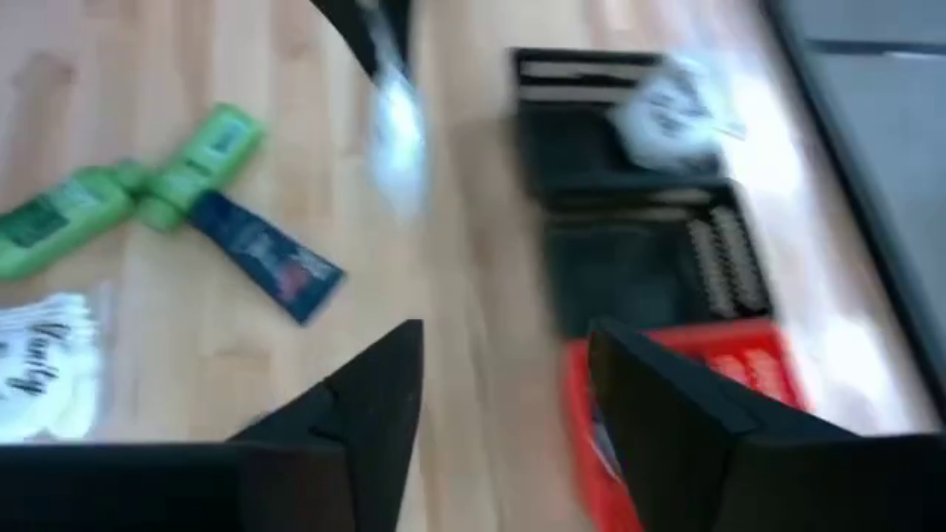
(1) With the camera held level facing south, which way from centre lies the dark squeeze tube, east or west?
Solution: east
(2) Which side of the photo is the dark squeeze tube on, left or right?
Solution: left
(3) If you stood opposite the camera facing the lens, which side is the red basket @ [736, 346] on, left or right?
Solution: left
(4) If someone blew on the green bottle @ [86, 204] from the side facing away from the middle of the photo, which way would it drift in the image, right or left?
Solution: right
